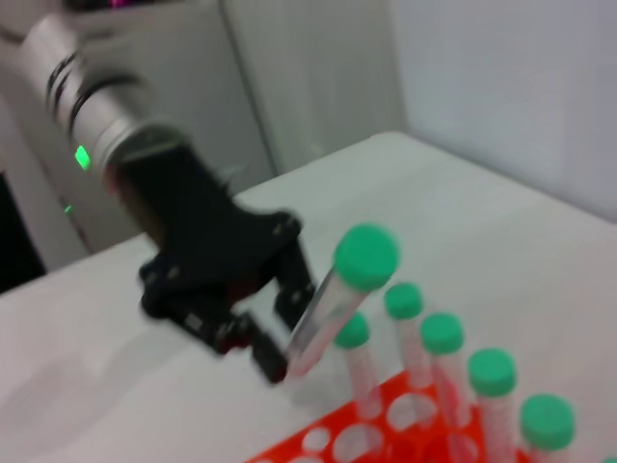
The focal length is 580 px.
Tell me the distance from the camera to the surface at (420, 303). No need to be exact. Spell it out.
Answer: Thirty-two centimetres.
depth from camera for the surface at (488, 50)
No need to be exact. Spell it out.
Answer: Sixty-four centimetres.
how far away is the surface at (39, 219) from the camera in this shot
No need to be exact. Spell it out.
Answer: One hundred seventy-seven centimetres.
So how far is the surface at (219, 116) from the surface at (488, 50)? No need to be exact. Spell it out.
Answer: One hundred thirty-nine centimetres.
